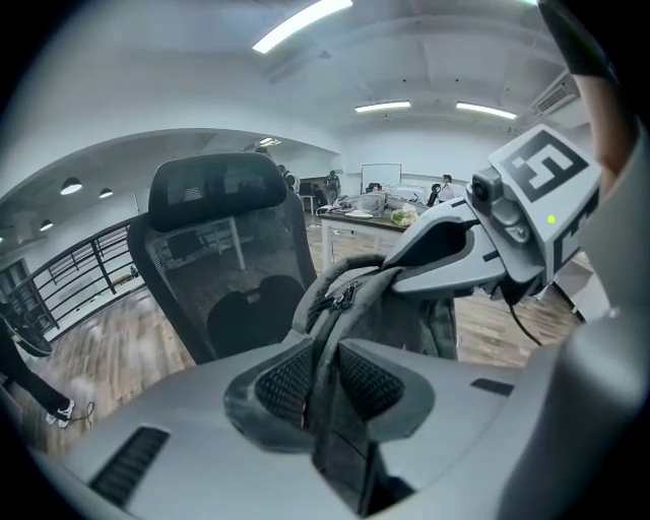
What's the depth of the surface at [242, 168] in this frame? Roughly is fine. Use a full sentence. From the lens, the surface at [242, 168] is about 349 mm away.
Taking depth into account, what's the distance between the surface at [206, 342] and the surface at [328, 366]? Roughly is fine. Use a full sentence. The Euclidean distance from the surface at [206, 342] to the surface at [328, 366] measures 379 mm.
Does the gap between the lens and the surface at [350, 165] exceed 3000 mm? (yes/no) Yes.
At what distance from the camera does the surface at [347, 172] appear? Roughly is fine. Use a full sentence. The surface at [347, 172] is at a depth of 5028 mm.
